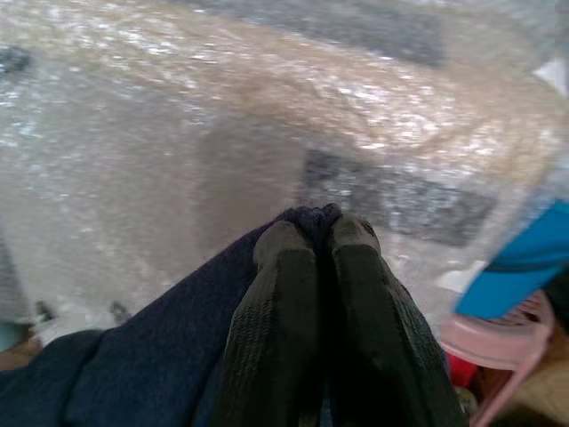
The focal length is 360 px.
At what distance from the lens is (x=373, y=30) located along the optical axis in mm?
246

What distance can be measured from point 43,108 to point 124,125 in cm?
6.8

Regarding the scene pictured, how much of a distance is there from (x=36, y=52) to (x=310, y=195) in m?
0.219

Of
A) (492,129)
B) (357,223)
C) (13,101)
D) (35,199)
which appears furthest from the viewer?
(35,199)

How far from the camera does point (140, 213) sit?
0.294m

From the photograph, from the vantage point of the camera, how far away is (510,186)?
0.814 feet

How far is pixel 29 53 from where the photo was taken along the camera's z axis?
255mm

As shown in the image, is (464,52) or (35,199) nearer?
(464,52)

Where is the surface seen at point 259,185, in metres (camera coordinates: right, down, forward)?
(-0.019, -0.017, 0.269)

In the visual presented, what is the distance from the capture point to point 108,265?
1.075 feet

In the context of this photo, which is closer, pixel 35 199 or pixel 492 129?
pixel 492 129

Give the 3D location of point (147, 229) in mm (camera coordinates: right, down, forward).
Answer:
(-116, 18, 301)

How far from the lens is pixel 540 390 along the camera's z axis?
31.05 inches

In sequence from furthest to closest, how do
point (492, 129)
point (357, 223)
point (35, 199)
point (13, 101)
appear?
point (35, 199) → point (13, 101) → point (492, 129) → point (357, 223)

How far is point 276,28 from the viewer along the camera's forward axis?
0.783 feet

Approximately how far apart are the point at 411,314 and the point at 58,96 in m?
0.294

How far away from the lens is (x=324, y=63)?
0.235 m

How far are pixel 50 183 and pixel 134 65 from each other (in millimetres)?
136

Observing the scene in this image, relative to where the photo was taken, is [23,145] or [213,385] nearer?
[213,385]

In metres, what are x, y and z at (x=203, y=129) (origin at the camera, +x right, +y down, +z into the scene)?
(-0.058, -0.056, 0.255)

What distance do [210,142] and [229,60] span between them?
0.058m

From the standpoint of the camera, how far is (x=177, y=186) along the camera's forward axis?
27.8 centimetres

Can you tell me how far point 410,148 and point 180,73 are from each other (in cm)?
16.3
